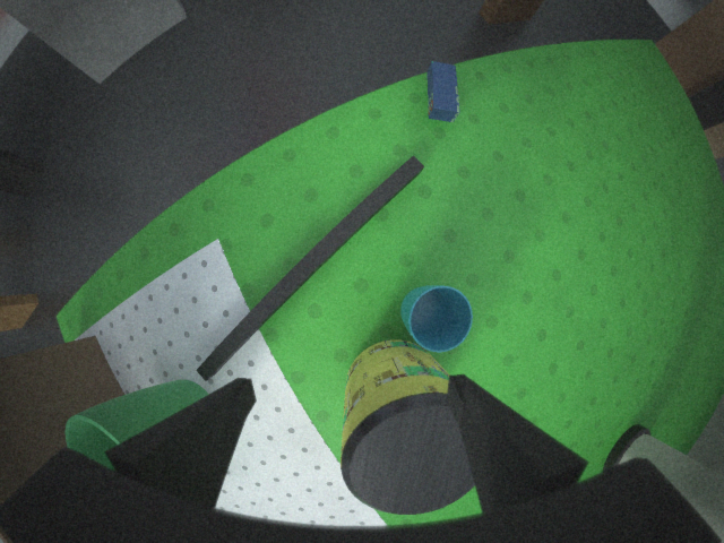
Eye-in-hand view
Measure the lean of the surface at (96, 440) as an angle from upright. 4°
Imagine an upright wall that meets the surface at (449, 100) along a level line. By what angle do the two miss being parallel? 90°
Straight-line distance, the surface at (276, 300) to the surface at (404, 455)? 13 cm
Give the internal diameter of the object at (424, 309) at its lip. 4 cm
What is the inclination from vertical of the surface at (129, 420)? 3°
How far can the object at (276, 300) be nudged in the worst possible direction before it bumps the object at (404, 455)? 7 cm
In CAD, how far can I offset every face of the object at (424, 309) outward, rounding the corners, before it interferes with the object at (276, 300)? 6 cm
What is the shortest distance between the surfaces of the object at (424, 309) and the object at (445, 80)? 14 cm
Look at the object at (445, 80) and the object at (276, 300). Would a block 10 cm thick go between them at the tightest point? nope
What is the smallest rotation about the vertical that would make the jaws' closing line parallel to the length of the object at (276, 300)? 42°
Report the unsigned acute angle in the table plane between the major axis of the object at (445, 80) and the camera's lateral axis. 86°
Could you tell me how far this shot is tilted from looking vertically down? 2°
